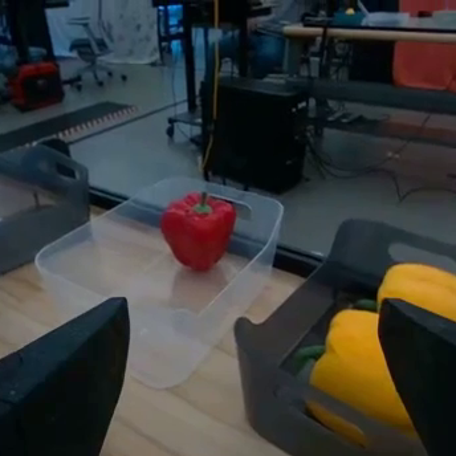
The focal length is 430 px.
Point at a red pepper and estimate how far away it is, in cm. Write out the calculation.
Location: (198, 219)
Opposite edges: (163, 215), (227, 243)
Apparent size = √((227 - 163)² + (243 - 215)²) = 70 px
Real size ≈ 6.9 cm
Distance = focal length · real size / apparent size = 430 · 6.9 / 70 = 42.4 cm
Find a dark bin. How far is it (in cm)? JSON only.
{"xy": [345, 279], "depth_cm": 40.1}
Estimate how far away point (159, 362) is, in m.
0.34
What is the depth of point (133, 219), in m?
0.45
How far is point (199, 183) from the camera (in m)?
0.45
